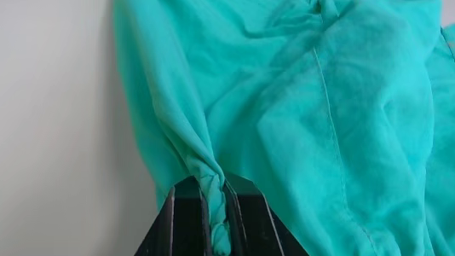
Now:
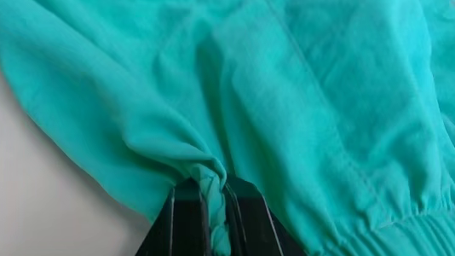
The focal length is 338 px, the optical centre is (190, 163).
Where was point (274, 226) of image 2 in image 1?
on the gripper
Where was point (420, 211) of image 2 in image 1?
moved
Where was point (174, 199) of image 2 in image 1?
on the gripper
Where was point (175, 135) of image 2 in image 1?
moved
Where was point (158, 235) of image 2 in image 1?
on the gripper
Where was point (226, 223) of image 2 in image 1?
on the gripper
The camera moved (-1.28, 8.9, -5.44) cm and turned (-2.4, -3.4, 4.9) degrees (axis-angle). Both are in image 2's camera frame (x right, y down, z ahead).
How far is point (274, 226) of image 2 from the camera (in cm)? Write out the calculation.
Same point in image 1: it moves with the camera, so can't triangulate
Depth by eye ≈ 7.0 cm
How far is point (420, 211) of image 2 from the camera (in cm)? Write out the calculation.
Same point in image 1: it moved, so can't triangulate
Depth by eye ≈ 9.2 cm
